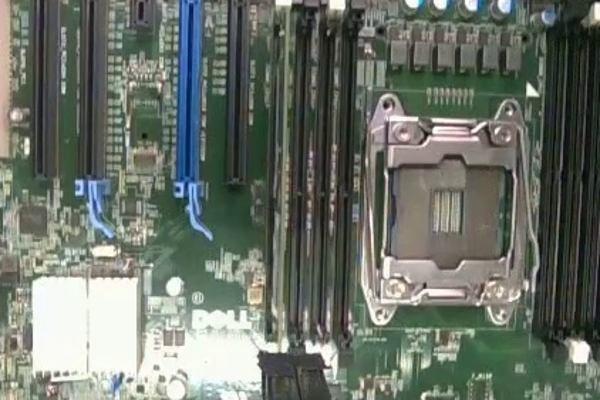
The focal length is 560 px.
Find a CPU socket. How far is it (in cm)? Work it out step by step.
Pixel: (451, 239)
Opposite edges: (449, 118), (449, 303)
Apparent span = 303 - 118 = 185 px
Physical span: about 8.2 cm
Depth = focal length * physical span / apparent span = 560 * 8.2 / 185 = 24.8 cm
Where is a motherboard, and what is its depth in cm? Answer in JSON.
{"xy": [296, 106], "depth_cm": 24.5}
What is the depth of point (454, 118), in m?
0.247
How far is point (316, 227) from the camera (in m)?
0.248
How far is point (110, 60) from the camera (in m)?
0.240
